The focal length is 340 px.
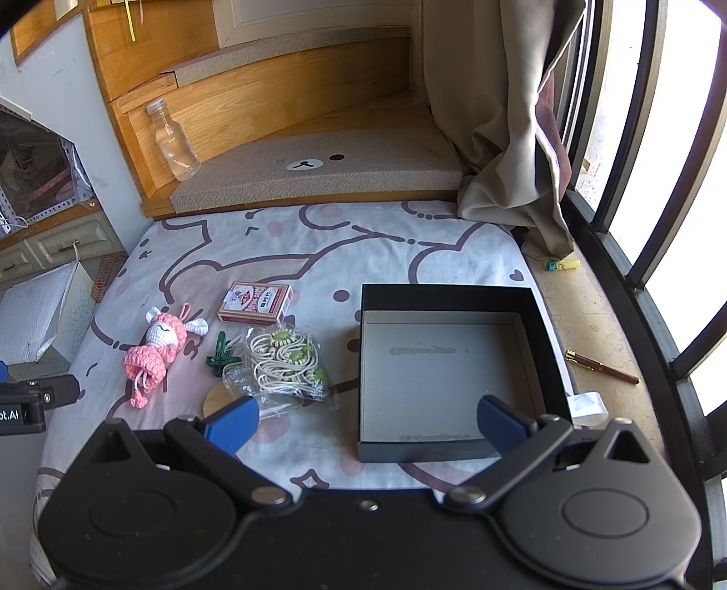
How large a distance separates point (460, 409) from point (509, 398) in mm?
58

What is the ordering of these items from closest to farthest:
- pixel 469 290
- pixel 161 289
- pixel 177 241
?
pixel 469 290
pixel 161 289
pixel 177 241

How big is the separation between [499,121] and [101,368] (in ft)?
2.472

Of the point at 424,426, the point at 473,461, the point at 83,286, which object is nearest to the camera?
the point at 473,461

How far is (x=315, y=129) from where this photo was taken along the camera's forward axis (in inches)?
27.25

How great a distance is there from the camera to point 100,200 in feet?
1.781

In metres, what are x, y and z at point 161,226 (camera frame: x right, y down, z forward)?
(-0.434, -0.181, 0.585)

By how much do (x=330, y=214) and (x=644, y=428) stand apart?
0.617 m

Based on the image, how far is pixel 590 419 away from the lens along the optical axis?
327 millimetres

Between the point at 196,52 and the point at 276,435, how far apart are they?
3.148ft

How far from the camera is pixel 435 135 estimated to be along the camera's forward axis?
2.089 ft

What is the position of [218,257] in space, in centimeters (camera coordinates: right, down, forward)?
(-25.0, -9.3, 50.9)

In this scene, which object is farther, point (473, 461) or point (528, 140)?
point (528, 140)

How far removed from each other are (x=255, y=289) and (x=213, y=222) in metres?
0.241

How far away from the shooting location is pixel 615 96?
34.1 cm

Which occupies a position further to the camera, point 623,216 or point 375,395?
point 623,216

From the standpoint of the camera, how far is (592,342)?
17.61 inches

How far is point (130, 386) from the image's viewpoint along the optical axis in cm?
35.8

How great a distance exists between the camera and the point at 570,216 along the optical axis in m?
0.504

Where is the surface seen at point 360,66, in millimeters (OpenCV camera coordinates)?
(-31, -671, 734)

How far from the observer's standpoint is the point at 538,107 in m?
0.405

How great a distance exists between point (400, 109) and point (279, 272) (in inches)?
23.32

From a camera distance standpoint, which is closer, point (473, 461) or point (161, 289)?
point (473, 461)
